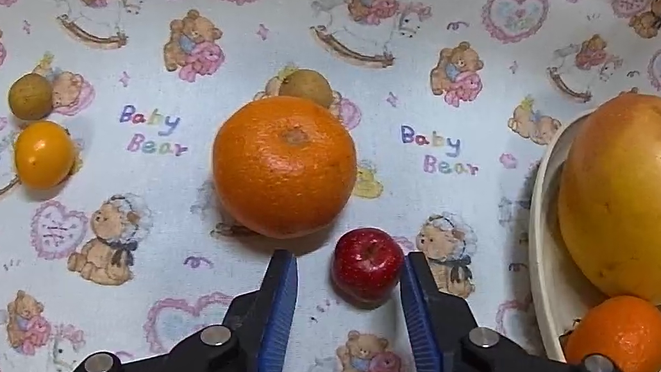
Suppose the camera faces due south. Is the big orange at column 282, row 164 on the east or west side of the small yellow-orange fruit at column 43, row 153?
West.
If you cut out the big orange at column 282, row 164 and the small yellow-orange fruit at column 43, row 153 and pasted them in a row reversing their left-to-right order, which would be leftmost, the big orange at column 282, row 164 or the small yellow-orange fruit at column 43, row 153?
The big orange.
